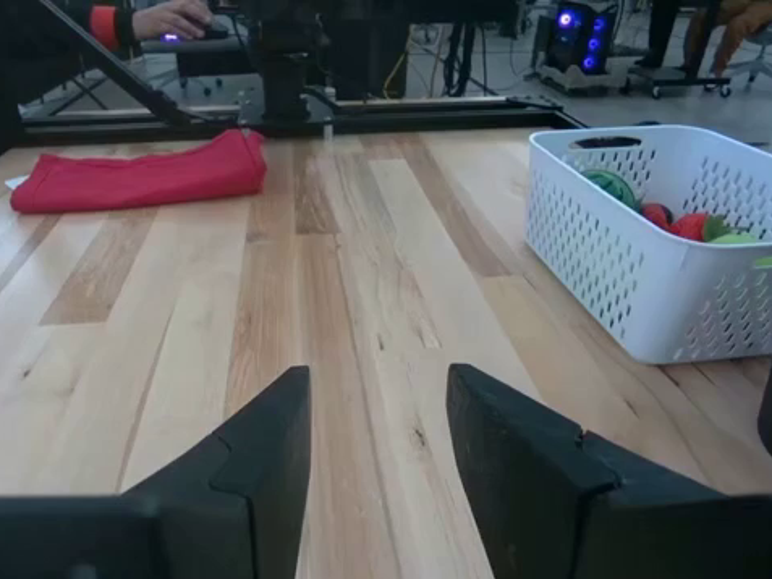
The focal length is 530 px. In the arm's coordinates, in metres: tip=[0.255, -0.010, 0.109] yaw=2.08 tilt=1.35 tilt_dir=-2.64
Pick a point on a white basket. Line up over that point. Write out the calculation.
White basket: pixel (678, 293)
Where the gripper would land: below the picture
Error right in the picture ≈ 0.180 m
Error up in the picture ≈ 0.156 m
Picture right, in the arm's axes = (cos(yaw), sin(yaw)) = (cos(2.08), sin(2.08)) = (-0.487, 0.873)
Picture up, in the arm's axes = (-sin(yaw), cos(yaw)) = (-0.873, -0.487)
Move = error right × picture right + error up × picture up = 0.180 × (-0.487, 0.873) + 0.156 × (-0.873, -0.487) = (-0.224, 0.081) m
Target = tip + move = (0.255, -0.010) + (-0.224, 0.081) = (0.031, 0.071) m
Distance to move = √((-0.224)² + 0.081²) = 0.238 m
Lined up before the move (within 0.02 m)? 0.238 ≥ 0.02, so no
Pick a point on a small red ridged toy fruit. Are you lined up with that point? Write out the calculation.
Small red ridged toy fruit: pixel (701, 227)
Where the gripper would land: below the picture
Error right in the picture ≈ 0.263 m
Error up in the picture ≈ 0.266 m
Picture right, in the arm's axes = (cos(yaw), sin(yaw)) = (cos(2.08), sin(2.08)) = (-0.487, 0.873)
Picture up, in the arm's axes = (-sin(yaw), cos(yaw)) = (-0.873, -0.487)
Move = error right × picture right + error up × picture up = 0.263 × (-0.487, 0.873) + 0.266 × (-0.873, -0.487) = (-0.360, 0.100) m
Target = tip + move = (0.255, -0.010) + (-0.360, 0.100) = (-0.105, 0.090) m
Distance to move = √((-0.360)² + 0.100²) = 0.374 m
Lined up (within 0.02 m)? 0.374 ≥ 0.02, so no
